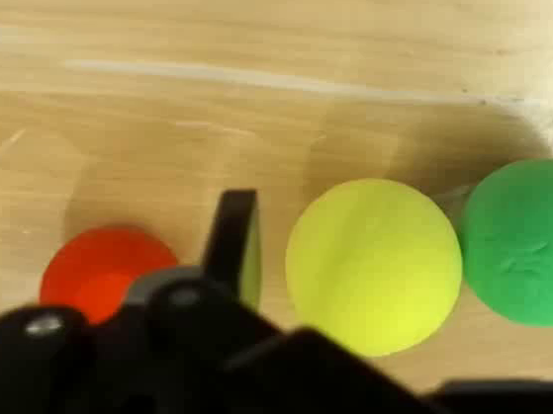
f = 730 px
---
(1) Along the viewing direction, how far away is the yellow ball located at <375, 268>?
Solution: 9.2 inches
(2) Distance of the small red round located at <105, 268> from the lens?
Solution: 9.5 inches
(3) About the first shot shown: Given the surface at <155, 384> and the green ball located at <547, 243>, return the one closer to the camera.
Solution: the surface at <155, 384>
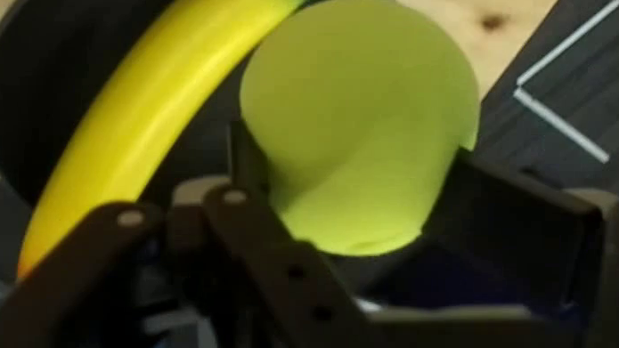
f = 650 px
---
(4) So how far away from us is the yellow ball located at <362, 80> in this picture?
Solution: 6.1 inches
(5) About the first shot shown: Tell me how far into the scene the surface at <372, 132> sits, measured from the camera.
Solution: 10.4 inches
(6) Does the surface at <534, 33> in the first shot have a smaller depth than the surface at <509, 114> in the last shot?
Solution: yes
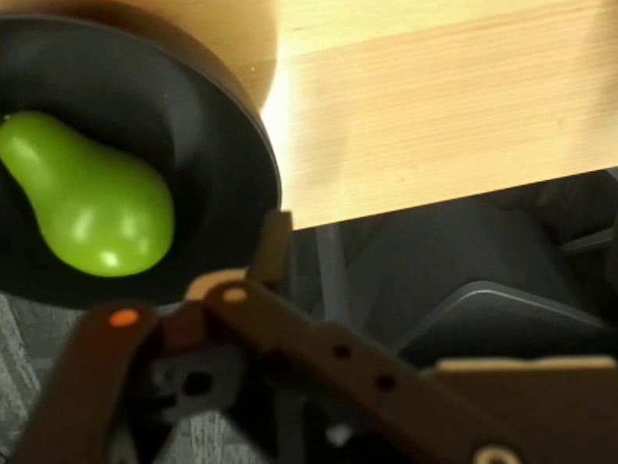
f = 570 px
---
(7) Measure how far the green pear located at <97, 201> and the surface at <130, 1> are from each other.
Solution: 3.6 inches
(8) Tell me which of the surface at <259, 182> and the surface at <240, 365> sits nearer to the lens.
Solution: the surface at <240, 365>
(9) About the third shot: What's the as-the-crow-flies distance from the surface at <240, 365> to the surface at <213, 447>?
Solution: 75.5 inches
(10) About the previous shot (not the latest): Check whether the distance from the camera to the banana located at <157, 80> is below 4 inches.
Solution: no
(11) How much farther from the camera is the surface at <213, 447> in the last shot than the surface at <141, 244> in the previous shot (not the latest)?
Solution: 70.4 inches
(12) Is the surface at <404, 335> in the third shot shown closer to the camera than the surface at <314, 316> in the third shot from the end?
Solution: no
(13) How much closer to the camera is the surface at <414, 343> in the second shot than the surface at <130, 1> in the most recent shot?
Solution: 6.9 inches
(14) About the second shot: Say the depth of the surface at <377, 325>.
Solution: 3.6 inches
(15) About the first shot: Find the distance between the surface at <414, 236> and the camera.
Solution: 9.2 inches
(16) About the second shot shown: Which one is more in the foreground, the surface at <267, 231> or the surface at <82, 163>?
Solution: the surface at <267, 231>
